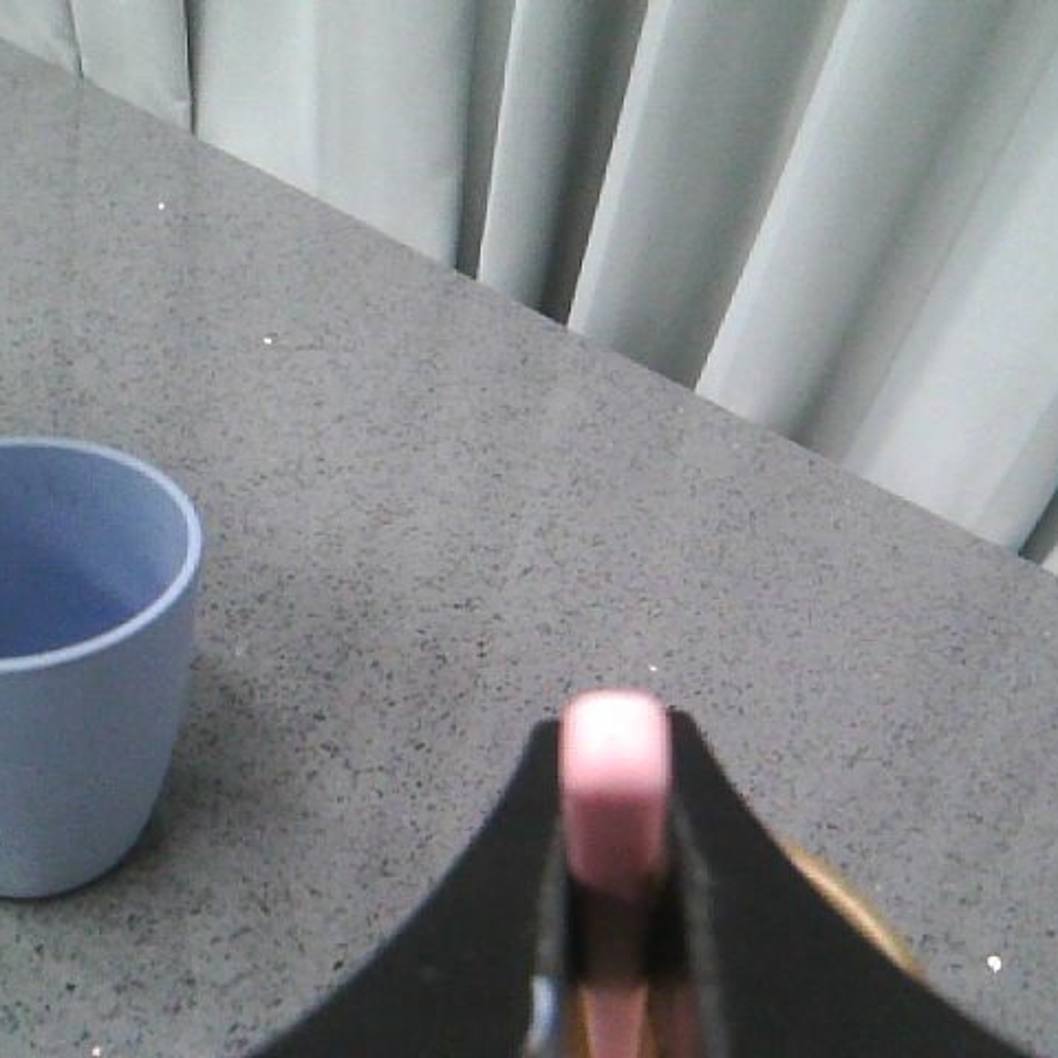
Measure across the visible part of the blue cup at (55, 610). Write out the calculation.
True span ≈ 11.8 cm
Edge pixels: (55, 439), (55, 893)
Apparent span = 893 - 439 = 454 px
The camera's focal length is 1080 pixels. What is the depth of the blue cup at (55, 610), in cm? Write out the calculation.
Distance from the camera = focal length × true span / apparent span = 1080 × 11.8 / 454 = 28.1 cm
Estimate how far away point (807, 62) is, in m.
0.512
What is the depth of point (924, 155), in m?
0.502
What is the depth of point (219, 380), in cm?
48.8
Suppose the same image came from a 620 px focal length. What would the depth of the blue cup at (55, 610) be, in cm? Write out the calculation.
Distance from the camera = focal length × true span / apparent span = 620 × 11.8 / 454 = 16.1 cm
